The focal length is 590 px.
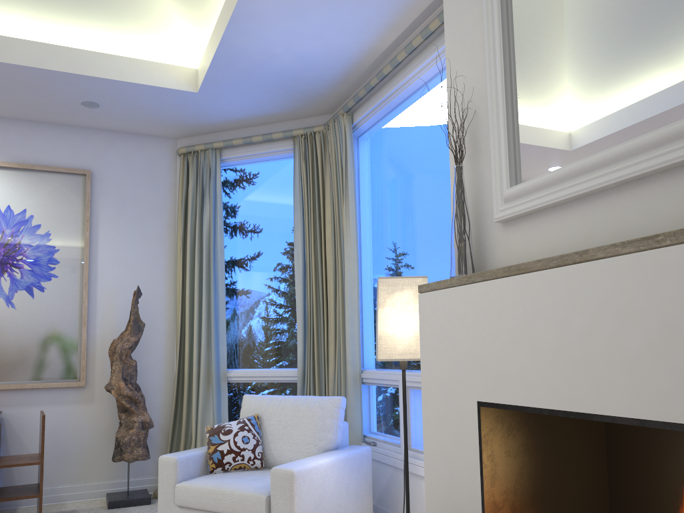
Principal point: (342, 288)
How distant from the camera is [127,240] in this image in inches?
162

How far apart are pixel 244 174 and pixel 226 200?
8.8 inches

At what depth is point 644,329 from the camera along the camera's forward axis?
1146mm

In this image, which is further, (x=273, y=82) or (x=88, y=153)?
(x=88, y=153)

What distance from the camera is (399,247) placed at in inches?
126

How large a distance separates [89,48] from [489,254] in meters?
2.88

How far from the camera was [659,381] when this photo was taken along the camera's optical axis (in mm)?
1113

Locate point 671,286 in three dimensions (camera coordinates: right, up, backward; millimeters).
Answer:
(610, 4, -1095)

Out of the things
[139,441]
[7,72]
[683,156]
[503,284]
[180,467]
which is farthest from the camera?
[139,441]

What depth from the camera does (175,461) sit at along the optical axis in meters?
2.74

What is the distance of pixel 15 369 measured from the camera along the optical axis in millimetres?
3754

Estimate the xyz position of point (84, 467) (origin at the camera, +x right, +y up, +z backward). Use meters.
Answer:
(-1.68, -1.17, -3.86)

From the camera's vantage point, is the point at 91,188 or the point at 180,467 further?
the point at 91,188

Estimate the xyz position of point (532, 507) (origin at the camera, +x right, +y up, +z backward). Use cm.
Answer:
(53, -61, -165)

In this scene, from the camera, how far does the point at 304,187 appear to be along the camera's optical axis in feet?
12.8

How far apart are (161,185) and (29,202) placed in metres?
0.85

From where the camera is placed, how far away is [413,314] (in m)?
2.23

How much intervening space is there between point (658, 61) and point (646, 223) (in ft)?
1.11

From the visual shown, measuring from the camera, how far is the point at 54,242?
3925 mm

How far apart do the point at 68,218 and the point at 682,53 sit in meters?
3.76

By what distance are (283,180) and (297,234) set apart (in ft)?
1.50

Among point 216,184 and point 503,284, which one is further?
point 216,184

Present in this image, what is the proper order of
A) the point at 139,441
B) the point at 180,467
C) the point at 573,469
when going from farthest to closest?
the point at 139,441, the point at 180,467, the point at 573,469
